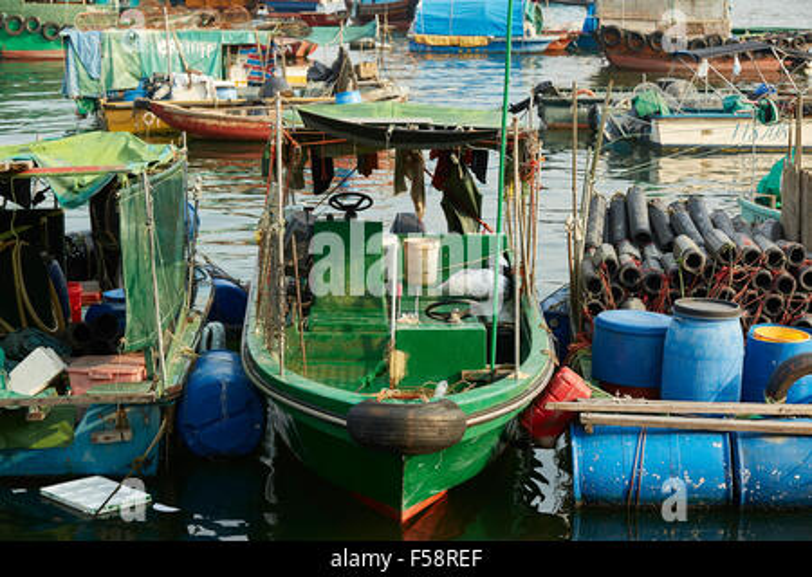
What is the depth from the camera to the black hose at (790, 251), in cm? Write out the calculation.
Opposite edges: (784, 239), (798, 267)
Physical size across the line of sight ≈ 34.0 cm
Apparent size = sqrt((798 - 784)^2 + (267 - 239)^2) = 31 px
Focal length ≈ 1120 px
Depth = focal length * physical size / apparent size = 1120 * 34.0 / 31 = 1228.4 cm
